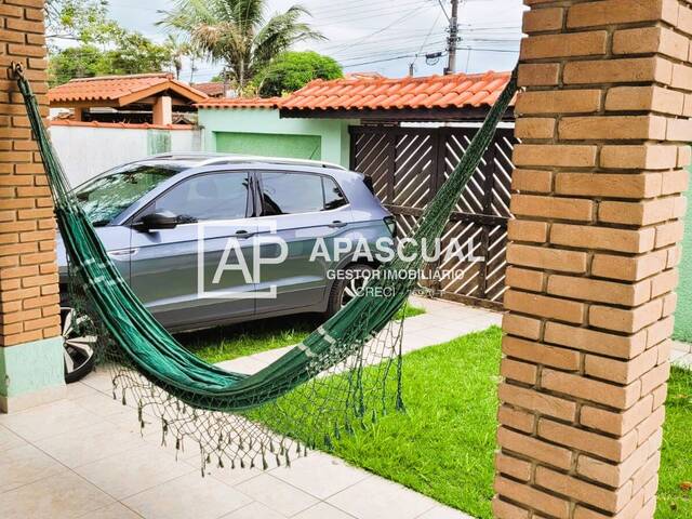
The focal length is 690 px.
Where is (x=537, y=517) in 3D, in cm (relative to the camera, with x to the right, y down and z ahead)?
(54, 72, 192)

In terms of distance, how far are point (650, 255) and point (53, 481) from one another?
295cm

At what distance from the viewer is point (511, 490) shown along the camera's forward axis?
1.97 metres

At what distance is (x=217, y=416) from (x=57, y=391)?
161 centimetres

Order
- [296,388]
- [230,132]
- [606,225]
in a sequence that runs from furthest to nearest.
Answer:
[230,132]
[296,388]
[606,225]

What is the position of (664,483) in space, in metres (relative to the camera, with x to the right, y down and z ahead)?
(1.61, 1.14, 3.49)

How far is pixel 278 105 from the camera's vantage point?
8.83m

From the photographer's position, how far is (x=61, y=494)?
3258 millimetres

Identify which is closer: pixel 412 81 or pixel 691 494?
pixel 691 494

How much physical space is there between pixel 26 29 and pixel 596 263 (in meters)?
3.55

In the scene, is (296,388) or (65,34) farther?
(65,34)

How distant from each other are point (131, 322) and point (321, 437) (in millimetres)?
1111

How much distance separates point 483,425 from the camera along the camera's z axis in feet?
13.6

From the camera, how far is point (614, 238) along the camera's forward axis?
173 cm

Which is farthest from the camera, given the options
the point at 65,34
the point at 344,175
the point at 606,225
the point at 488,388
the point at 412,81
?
the point at 65,34

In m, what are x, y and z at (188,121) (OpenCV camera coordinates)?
(-3.29, -2.88, 14.38)

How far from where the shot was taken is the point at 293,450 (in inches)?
148

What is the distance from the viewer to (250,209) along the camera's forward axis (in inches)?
224

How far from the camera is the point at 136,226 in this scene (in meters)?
5.03

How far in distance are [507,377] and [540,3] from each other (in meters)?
1.03

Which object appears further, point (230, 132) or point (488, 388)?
point (230, 132)

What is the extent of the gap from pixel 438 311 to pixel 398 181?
176 centimetres

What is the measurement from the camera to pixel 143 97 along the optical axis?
12.2m
